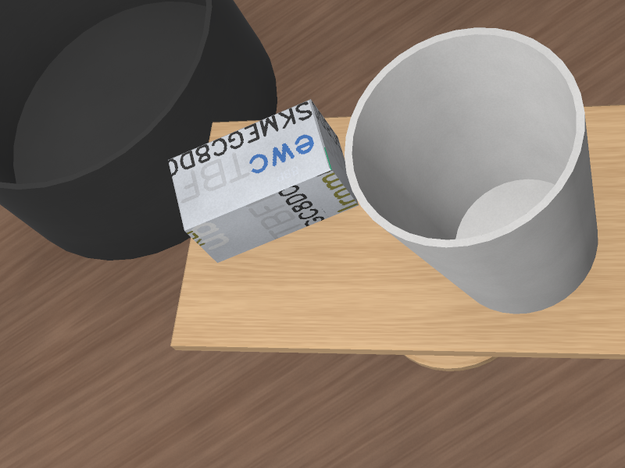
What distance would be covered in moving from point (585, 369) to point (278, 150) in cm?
17.6

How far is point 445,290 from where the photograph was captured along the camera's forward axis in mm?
637

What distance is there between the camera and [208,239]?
0.662m

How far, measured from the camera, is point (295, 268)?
66.8 cm

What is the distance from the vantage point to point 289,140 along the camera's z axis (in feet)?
2.135

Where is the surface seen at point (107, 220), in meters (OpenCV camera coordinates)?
(-0.105, -0.007, 0.757)

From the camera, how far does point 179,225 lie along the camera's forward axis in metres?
0.780

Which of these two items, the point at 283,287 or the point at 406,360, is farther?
the point at 406,360

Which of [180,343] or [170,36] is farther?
[170,36]

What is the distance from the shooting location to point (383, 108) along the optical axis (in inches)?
22.72

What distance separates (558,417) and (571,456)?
19mm

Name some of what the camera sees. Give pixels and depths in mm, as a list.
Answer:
- box (262, 182): 647 mm

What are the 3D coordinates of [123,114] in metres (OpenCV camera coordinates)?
(-0.107, -0.068, 0.839)

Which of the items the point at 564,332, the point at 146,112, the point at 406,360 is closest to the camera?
the point at 564,332

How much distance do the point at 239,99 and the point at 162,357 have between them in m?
0.139

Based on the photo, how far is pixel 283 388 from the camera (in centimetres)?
73.7

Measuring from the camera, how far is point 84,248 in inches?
31.28

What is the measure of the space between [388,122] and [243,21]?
224 mm
